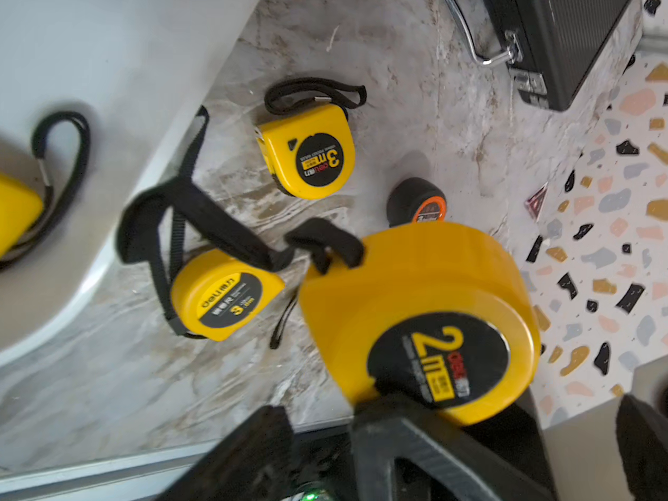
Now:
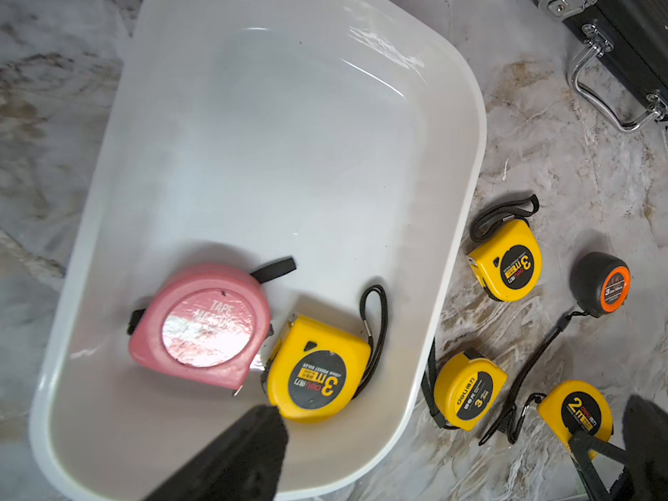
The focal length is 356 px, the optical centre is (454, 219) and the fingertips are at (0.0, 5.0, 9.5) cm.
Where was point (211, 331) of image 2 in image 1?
out of view
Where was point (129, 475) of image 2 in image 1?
out of view
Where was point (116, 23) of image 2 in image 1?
out of view
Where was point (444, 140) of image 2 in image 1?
out of view
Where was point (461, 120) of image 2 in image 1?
out of view
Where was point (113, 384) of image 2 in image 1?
out of view
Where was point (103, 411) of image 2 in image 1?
out of view
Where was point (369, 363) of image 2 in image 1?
[38, 223]
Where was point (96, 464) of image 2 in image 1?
out of view
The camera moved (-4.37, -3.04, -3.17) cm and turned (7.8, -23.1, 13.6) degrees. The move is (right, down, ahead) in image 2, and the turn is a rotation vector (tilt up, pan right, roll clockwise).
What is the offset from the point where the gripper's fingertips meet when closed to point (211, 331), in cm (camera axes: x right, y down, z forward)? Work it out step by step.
In image 1: out of view, so can't triangulate
Estimated depth ≈ 19.4 cm
Right of the camera ≈ -13.2 cm
Down from the camera ≈ 5.7 cm
From the fingertips = (right, down, depth) − fingertips = (-13.2, 5.7, 19.4) − (0.0, 5.0, 9.5) = (-13.2, 0.7, 9.9) cm
Between the fingers? no
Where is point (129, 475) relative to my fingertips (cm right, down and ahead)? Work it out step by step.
In image 1: out of view, so can't triangulate
Estimated depth ≈ 16.1 cm
Right of the camera ≈ -14.8 cm
Down from the camera ≈ 10.9 cm
From the fingertips = (right, down, depth) − fingertips = (-14.8, 10.9, 16.1) − (0.0, 5.0, 9.5) = (-14.8, 5.9, 6.6) cm
Between the fingers? no
